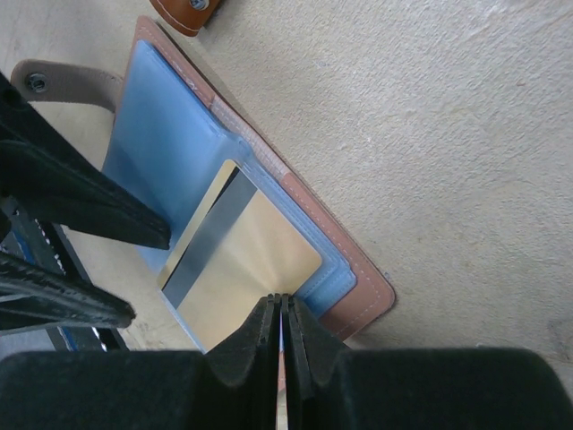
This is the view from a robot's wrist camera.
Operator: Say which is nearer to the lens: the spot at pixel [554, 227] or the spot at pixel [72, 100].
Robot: The spot at pixel [554, 227].
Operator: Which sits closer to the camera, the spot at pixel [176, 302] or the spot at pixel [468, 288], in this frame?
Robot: The spot at pixel [468, 288].
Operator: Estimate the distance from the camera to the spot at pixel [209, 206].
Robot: Around 6.4 inches.
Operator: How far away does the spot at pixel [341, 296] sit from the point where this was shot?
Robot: Around 5.4 inches.
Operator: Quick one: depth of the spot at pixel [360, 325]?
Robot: Around 5.4 inches.
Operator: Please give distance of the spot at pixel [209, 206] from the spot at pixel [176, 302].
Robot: Around 2.3 inches.
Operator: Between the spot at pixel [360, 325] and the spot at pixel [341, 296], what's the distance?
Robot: Around 0.5 inches.
